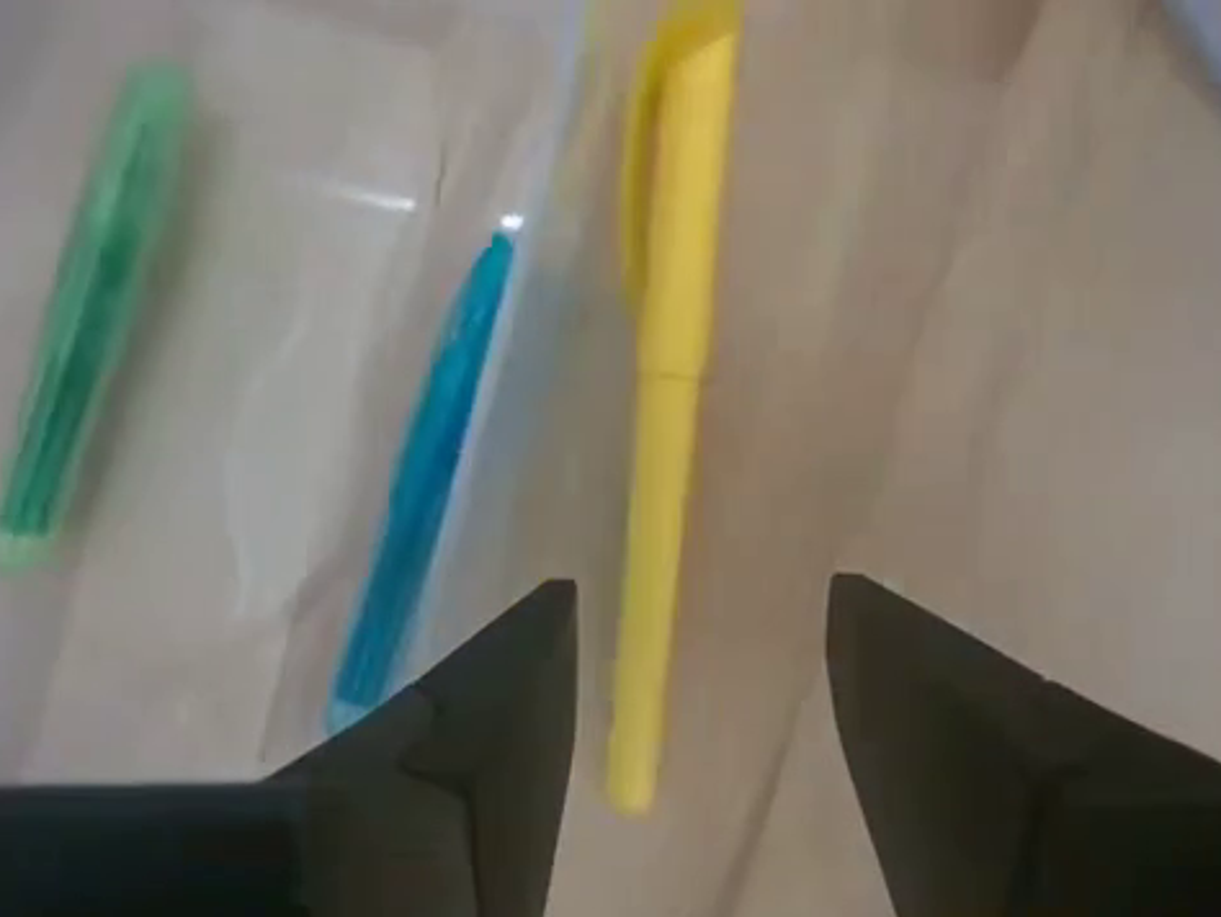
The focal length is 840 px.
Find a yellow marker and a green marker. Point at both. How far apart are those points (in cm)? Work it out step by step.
Yellow marker: at (665, 387), depth ≈ 13.1 cm
Green marker: at (78, 310), depth ≈ 14.2 cm
Difference in the image plane ≈ 10.2 cm
Depth difference = 14.2 − 13.1 = 1.1 cm
Total distance = √(difference in the image plane² + depth difference²) = √(10.2² + 1.1²) = 10.3 cm
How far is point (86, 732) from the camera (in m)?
0.155
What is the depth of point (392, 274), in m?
0.144
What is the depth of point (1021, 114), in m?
0.135
